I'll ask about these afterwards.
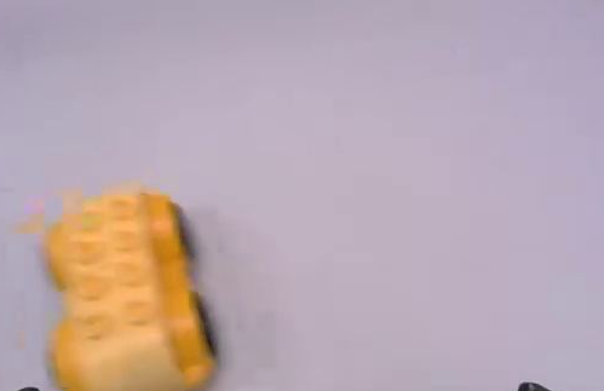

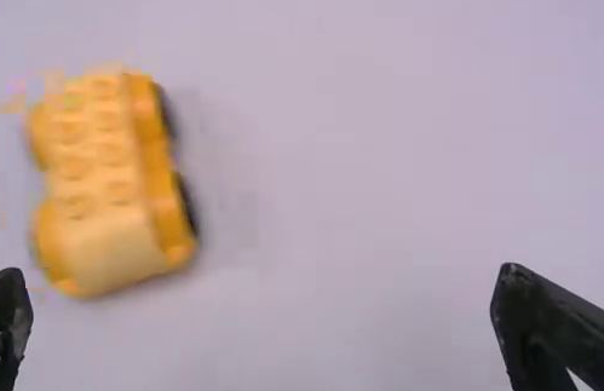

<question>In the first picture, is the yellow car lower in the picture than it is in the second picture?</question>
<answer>yes</answer>
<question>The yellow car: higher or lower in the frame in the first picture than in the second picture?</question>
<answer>lower</answer>
